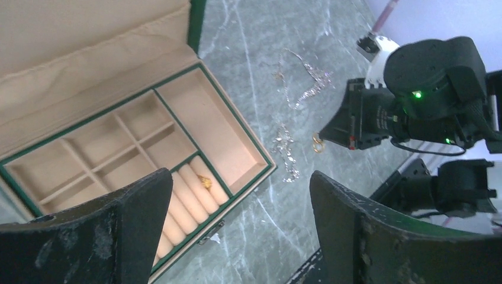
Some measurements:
**Which direction, right or left, would you tug the lid @ (89,49) to get it farther from the middle of the image?**
left

**To move the box @ (117,110) off the picture by the shortest route, should it be slid right or left?**
left

